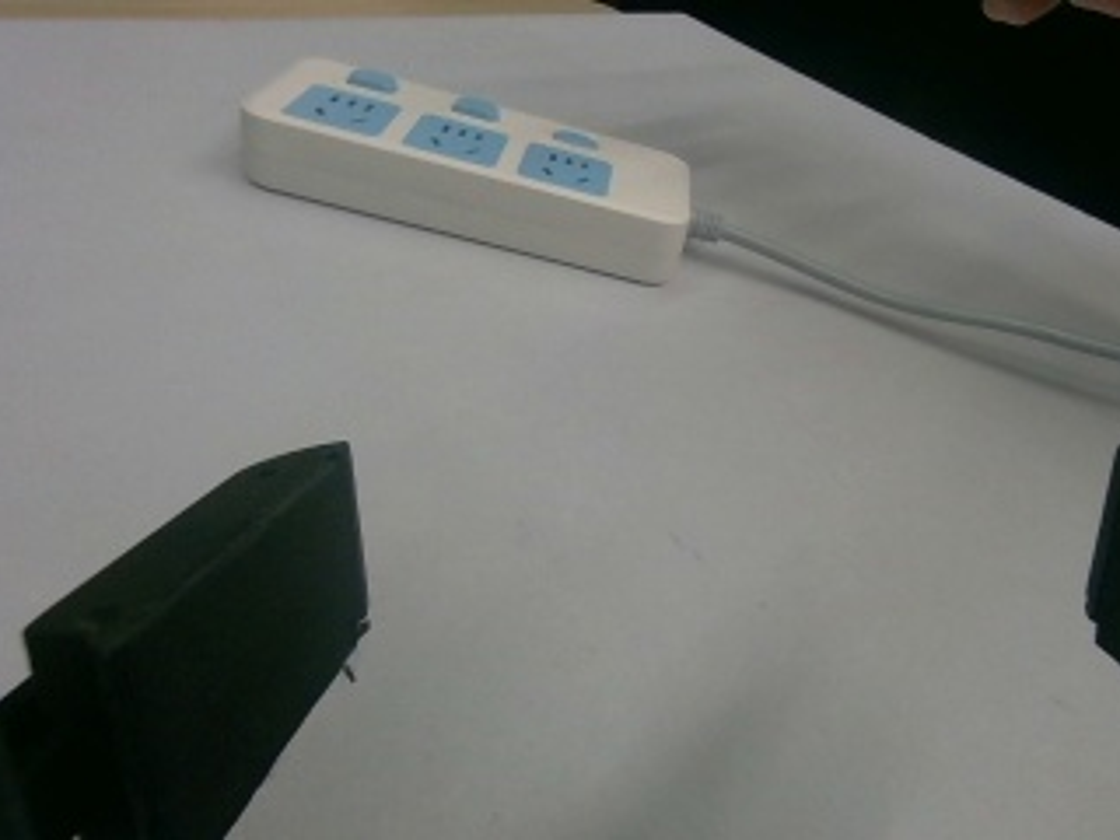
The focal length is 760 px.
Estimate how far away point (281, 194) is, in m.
0.279
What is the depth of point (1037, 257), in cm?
43.8
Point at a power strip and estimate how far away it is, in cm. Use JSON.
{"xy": [463, 166], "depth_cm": 27.3}
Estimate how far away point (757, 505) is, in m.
0.228
